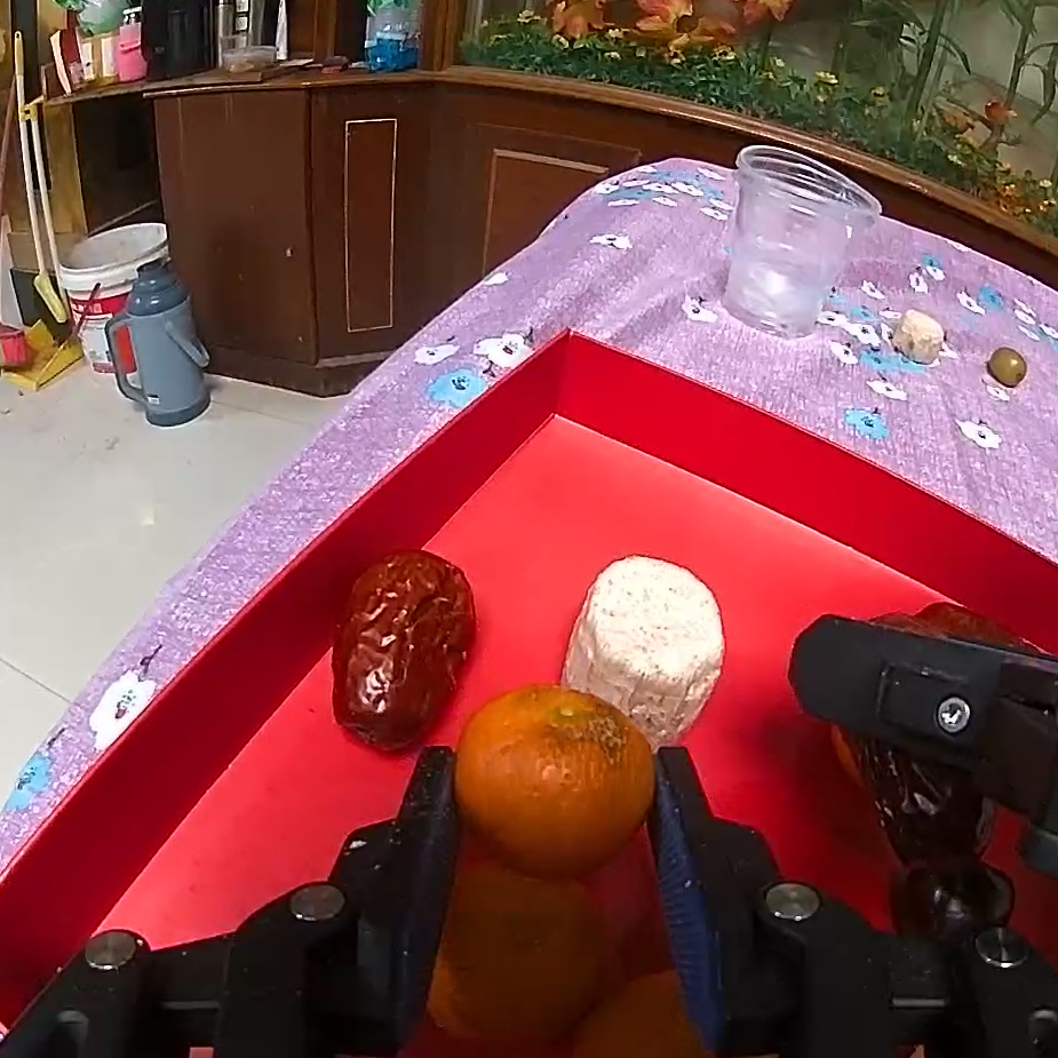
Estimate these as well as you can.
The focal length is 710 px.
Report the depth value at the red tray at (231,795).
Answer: Somewhere near 13.0 centimetres.
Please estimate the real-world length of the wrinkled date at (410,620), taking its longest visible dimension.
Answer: 4.2 centimetres end to end.
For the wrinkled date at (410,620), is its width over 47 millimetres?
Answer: no
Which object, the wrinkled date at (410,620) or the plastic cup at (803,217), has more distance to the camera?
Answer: The plastic cup is the more distant one.
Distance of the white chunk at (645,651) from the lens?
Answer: Estimated at 13.9 centimetres.
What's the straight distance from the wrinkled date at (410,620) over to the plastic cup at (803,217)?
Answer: ~28.2 centimetres
